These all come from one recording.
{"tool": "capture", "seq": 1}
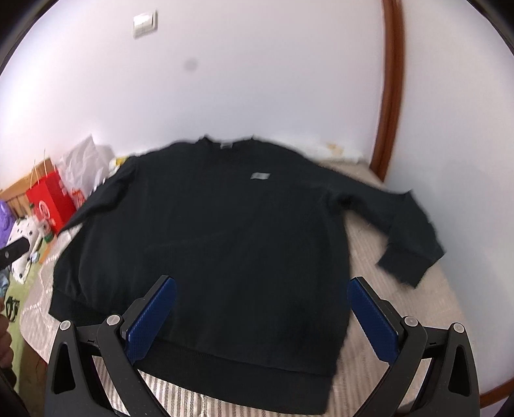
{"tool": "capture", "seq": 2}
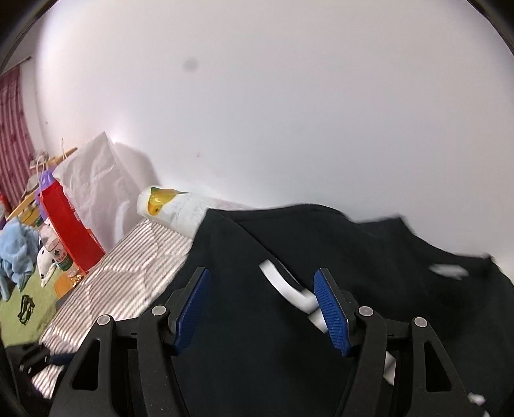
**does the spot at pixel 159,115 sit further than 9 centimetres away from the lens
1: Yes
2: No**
1

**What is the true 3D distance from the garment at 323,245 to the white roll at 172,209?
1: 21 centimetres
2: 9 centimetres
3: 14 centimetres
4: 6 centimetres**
1

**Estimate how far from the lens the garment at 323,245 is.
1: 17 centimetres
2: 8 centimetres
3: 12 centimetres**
1

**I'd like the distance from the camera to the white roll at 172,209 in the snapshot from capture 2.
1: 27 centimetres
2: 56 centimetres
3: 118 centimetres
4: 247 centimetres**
1

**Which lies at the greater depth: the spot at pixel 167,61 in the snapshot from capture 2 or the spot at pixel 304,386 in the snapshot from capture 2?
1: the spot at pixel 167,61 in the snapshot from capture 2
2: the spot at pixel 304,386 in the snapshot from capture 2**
1

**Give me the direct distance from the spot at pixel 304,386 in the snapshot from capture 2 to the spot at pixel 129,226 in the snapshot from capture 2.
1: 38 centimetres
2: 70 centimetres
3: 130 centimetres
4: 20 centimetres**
1

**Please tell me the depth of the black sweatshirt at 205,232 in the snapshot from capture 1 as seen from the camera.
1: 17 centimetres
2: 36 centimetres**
2

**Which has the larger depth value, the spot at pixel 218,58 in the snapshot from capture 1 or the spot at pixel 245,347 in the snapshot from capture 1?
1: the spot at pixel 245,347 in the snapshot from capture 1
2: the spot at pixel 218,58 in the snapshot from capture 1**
2

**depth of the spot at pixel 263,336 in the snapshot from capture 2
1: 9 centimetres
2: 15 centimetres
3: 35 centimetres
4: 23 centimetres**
2

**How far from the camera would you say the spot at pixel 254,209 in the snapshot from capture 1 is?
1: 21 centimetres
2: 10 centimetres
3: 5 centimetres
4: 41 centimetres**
4

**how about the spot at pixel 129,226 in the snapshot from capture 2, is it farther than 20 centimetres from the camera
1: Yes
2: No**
1

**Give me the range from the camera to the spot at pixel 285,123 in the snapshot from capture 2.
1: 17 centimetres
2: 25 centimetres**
1

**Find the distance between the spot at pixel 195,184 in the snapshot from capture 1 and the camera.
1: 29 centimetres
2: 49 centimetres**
2

